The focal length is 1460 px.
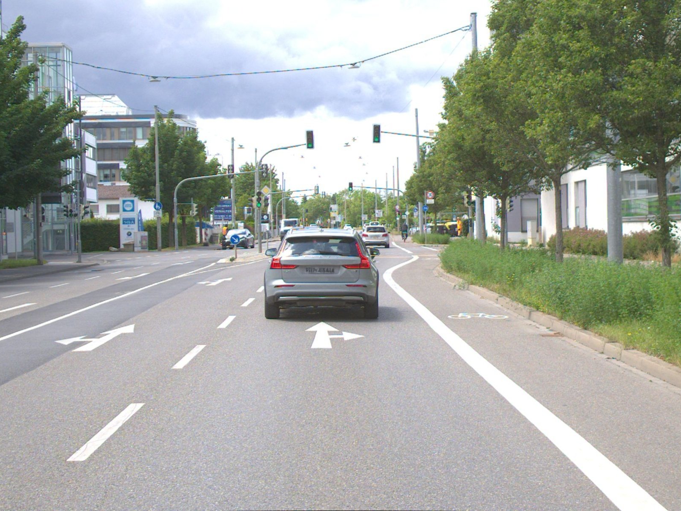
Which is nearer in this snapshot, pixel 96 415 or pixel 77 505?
pixel 77 505

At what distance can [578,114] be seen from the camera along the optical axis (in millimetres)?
22499

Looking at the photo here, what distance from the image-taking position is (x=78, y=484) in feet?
27.9

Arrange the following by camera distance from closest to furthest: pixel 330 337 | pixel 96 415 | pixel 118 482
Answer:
1. pixel 118 482
2. pixel 96 415
3. pixel 330 337

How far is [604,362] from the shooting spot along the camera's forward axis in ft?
50.8

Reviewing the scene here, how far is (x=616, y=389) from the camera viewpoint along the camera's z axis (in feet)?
43.2

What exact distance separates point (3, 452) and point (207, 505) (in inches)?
91.8

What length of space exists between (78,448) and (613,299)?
37.1ft

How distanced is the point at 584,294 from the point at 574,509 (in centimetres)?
1206

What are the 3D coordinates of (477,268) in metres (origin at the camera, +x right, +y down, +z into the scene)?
(3.59, 0.33, 38.32)

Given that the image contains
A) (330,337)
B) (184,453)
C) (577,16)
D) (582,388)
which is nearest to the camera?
(184,453)

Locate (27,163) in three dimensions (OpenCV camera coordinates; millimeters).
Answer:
(-13284, -3867, 61798)

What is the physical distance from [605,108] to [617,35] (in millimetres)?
1269

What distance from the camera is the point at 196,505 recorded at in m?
7.84

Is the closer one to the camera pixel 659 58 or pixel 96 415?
pixel 96 415

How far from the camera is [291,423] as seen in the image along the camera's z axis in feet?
35.9

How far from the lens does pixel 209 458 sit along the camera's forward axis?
9.38m

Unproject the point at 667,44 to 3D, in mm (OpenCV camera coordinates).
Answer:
(5042, -3229, 22476)

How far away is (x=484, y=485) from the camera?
8.50 metres

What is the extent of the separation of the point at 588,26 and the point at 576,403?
11.5 metres

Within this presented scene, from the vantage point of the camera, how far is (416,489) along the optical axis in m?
8.33

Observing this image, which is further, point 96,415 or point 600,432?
point 96,415

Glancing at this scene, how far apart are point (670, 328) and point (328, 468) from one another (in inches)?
353
